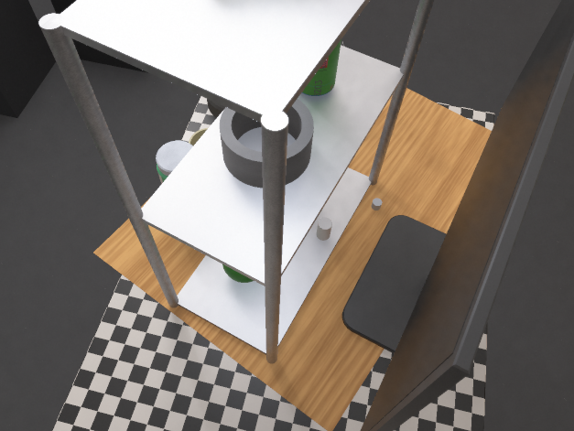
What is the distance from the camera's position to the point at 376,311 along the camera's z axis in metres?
0.75

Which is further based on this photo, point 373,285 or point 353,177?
point 353,177

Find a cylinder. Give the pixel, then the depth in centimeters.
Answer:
(324,229), 78.1 centimeters

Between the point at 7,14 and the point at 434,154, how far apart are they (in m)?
1.67

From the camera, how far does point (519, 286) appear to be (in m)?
1.70

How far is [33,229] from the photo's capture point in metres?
1.76

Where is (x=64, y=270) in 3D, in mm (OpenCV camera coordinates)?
(-731, 181, 1681)

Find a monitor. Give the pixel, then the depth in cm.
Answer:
[475, 251], 32.9 cm

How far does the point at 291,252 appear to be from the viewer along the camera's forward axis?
52.5cm

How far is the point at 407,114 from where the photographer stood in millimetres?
965

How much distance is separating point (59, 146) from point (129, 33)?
1.79 m

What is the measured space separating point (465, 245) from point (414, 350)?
0.09 metres

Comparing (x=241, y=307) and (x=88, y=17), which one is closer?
(x=88, y=17)

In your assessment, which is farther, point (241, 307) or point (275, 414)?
point (241, 307)

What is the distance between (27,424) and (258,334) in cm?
107.1

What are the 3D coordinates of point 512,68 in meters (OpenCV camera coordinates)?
(0.984, -0.644, 2.234)

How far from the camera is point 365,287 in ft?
2.53

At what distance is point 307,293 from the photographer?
76.5 centimetres

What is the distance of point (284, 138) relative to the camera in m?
0.30
